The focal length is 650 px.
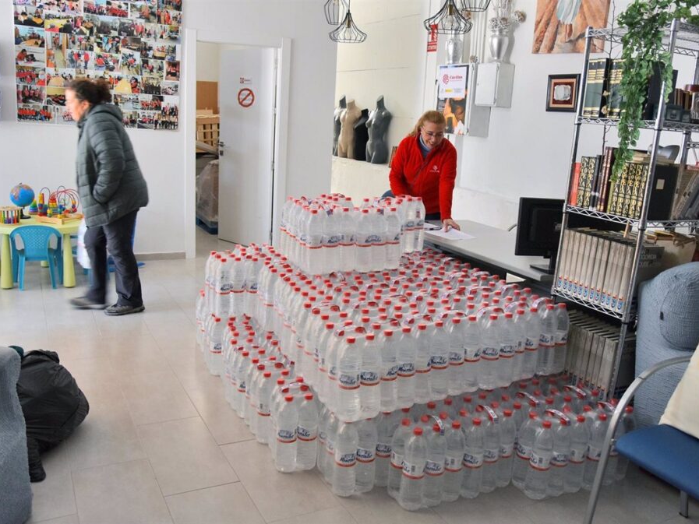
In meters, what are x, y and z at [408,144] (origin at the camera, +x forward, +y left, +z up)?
(4.83, -0.44, 0.88)

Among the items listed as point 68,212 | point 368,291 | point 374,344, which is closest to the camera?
point 374,344

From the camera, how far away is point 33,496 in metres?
2.68

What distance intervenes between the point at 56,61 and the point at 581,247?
4.89 m

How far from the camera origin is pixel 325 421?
116 inches

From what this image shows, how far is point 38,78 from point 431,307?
4547 mm

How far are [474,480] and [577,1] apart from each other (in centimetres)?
472

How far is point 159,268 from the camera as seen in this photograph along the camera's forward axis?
6.29 meters

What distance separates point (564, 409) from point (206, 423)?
1798 mm

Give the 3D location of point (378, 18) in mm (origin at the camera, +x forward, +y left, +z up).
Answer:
(9154, -408, 3446)

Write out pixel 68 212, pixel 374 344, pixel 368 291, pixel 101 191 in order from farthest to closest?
pixel 68 212 → pixel 101 191 → pixel 368 291 → pixel 374 344

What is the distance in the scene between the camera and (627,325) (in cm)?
302

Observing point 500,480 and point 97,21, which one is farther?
point 97,21

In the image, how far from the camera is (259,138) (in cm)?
701

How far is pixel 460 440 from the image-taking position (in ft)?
9.08

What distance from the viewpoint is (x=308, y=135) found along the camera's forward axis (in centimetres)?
702

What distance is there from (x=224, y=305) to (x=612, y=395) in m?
2.19

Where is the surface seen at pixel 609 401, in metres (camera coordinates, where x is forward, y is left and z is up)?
(3.07, -1.24, -0.66)

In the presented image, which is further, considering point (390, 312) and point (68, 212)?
point (68, 212)

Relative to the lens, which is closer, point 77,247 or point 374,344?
point 374,344

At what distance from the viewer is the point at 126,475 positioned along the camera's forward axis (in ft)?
9.47

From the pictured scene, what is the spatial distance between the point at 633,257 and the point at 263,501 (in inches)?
76.7

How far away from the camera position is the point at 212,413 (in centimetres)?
351
